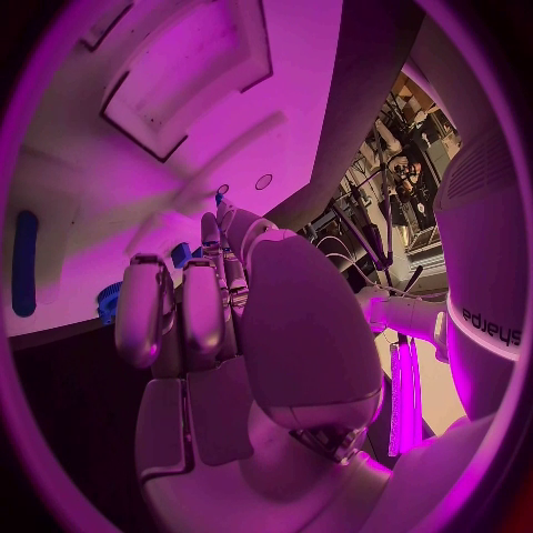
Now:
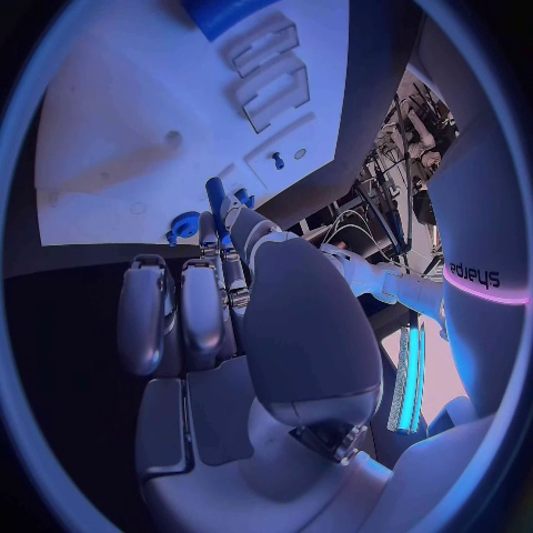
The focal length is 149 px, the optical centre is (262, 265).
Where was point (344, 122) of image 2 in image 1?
[327, 131]
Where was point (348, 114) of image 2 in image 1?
[332, 120]
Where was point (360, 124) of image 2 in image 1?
[344, 135]
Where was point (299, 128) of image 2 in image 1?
[258, 141]
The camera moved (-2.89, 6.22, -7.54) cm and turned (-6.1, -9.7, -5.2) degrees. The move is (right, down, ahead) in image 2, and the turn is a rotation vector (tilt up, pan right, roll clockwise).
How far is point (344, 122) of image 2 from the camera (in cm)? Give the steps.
In image 1: (327, 131)
Lens distortion: too large to triangulate
Depth by eye ~ 19.0 cm
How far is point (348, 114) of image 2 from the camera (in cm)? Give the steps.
In image 1: (332, 120)
Lens distortion: too large to triangulate
Depth by eye ~ 17.4 cm
